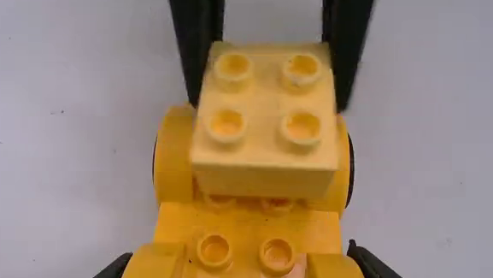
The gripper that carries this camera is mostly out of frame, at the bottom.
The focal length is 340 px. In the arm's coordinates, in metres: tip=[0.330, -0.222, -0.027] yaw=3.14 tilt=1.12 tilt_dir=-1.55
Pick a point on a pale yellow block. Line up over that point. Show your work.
Pale yellow block: at (264, 144)
Where the gripper would land: (242, 268)
Gap right in the picture: about 0.007 m
Gap up in the picture: about 0.015 m
Picture right, in the arm's axes = (cos(yaw), sin(yaw)) = (cos(3.14), sin(3.14)) = (-1.000, 0.002)
Picture up, in the arm's axes = (-sin(yaw), cos(yaw)) = (-0.002, -1.000)
Move = gap right * picture right + gap up * picture up = 0.007 * (-1.000, 0.002) + 0.015 * (-0.002, -1.000) = (-0.007, -0.015) m
Target = tip + move = (0.330, -0.222) + (-0.007, -0.015) = (0.323, -0.237) m
Distance to move = sqrt((-0.007)^2 + (-0.015)^2) = 0.017 m
Lined up before the move (within 0.02 m)? 0.017 < 0.02, so yes
